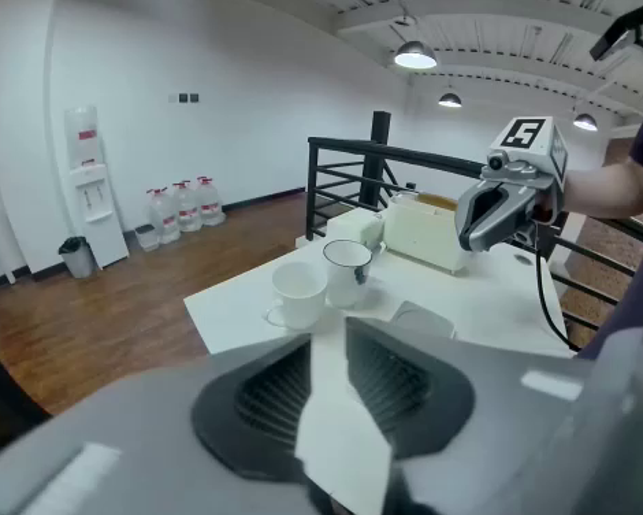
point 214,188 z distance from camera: 203 centimetres
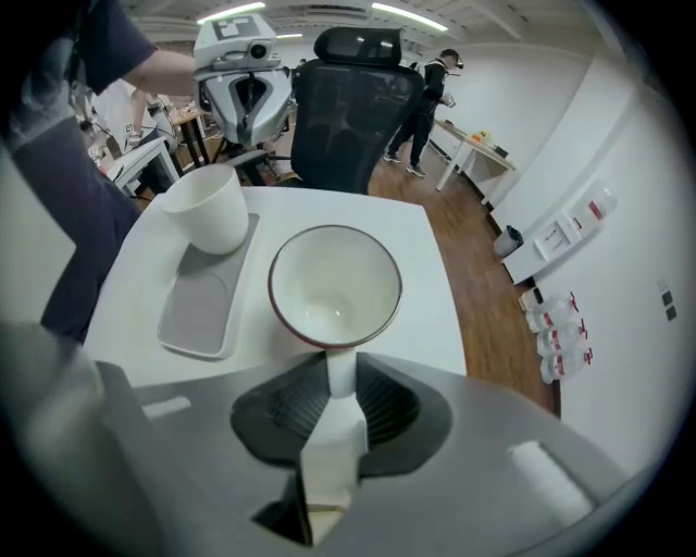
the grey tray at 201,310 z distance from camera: 14 centimetres
